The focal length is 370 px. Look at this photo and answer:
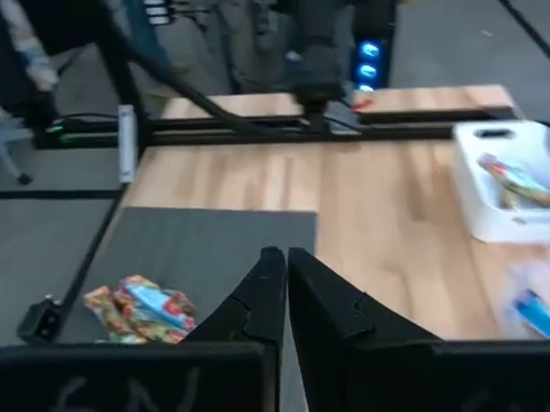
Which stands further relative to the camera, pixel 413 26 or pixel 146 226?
pixel 413 26

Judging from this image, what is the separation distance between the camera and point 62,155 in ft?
7.264

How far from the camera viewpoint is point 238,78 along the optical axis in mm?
1892

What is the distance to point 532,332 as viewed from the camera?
0.471 metres

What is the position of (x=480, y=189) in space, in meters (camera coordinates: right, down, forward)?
(0.292, -0.024, 0.544)

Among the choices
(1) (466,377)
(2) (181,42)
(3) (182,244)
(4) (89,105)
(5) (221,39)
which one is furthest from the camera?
(2) (181,42)

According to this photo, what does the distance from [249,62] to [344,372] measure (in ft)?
8.827

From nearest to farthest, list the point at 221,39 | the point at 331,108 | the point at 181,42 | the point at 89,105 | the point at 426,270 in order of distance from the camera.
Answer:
the point at 426,270, the point at 331,108, the point at 221,39, the point at 89,105, the point at 181,42

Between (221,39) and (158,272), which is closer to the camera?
(158,272)

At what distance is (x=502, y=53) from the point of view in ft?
8.334

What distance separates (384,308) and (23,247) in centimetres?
207.7

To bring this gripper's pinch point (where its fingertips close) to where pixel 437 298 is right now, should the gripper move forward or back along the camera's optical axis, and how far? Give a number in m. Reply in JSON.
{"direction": "forward", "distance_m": 0.406}

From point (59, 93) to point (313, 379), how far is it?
323.0 cm

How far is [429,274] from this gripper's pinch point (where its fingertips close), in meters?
0.487

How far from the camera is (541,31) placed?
106.12 inches

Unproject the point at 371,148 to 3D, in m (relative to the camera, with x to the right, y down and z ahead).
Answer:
(0.187, -0.113, 0.734)

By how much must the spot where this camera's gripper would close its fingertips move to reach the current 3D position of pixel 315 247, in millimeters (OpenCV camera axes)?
(57, 47, 476)

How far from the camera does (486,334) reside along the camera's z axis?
1.570 ft

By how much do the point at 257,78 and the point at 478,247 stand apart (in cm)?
205.9

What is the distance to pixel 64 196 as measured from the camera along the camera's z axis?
1.958 meters

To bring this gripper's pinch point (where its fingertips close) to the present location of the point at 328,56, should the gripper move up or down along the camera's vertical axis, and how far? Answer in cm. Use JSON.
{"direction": "up", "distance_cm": 27.8}

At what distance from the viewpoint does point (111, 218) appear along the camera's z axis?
0.665 meters

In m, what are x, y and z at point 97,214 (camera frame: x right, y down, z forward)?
(-0.893, 0.043, 1.835)

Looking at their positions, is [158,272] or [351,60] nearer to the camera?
[158,272]

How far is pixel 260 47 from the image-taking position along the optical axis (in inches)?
105.65

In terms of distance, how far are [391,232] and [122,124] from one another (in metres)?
0.544

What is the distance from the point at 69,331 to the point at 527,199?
704mm
